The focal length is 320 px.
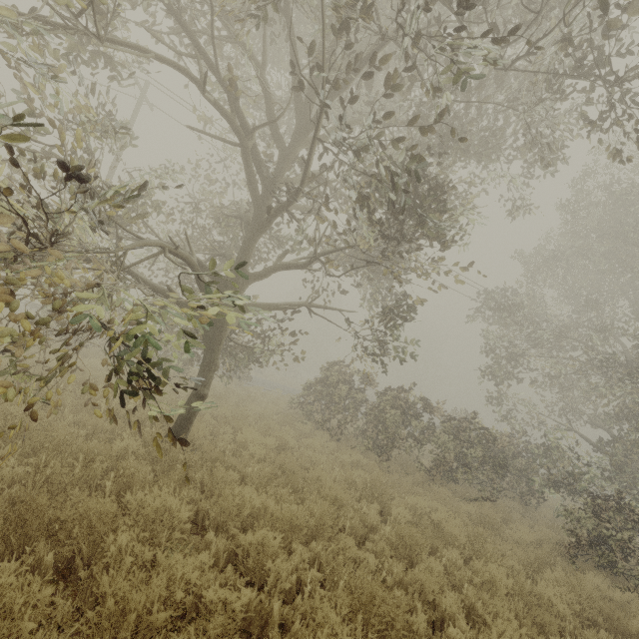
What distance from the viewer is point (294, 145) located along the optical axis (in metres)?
7.85

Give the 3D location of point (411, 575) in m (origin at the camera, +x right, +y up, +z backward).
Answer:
(1.41, -3.90, -4.87)

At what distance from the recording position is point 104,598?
3010 millimetres

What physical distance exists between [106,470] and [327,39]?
1008 cm

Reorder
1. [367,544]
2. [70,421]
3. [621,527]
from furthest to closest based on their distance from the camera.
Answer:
[621,527] > [70,421] > [367,544]

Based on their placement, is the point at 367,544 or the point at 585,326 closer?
the point at 367,544

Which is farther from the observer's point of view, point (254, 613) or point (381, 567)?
point (381, 567)

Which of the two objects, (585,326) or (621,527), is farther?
(585,326)

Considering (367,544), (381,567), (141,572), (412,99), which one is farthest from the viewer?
(412,99)

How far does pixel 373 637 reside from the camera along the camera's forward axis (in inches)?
133

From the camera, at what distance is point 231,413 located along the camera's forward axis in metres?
11.2

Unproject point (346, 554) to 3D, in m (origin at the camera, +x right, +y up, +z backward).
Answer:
(0.42, -3.59, -4.88)

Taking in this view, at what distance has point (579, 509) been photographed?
853 centimetres

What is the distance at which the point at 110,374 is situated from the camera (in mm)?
3369

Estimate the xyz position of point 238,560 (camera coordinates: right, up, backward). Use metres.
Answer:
(-1.12, -3.32, -4.40)

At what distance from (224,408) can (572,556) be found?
10496mm

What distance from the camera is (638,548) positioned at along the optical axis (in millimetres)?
7594

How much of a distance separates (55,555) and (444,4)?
29.3ft

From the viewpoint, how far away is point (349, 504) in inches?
285

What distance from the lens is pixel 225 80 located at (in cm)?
524

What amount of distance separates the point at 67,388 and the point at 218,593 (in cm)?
603

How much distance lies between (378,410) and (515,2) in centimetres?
1253

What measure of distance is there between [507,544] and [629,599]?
6.96ft
